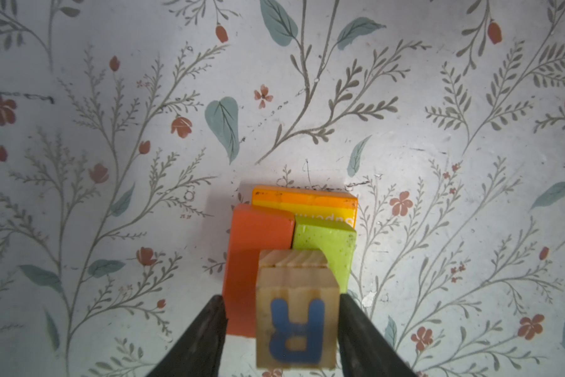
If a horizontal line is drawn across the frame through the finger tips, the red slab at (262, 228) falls above it.
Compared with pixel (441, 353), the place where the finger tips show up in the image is higher.
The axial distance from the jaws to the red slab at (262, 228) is 20 mm.
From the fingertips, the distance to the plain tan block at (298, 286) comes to 27 mm.
